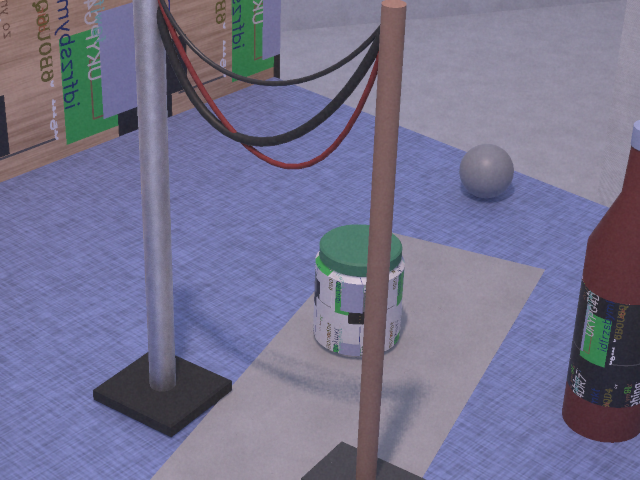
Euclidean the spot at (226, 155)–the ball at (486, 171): 1 foot
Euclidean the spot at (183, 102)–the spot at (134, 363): 2 feet
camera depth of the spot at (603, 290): 4 feet
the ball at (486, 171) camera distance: 5 feet
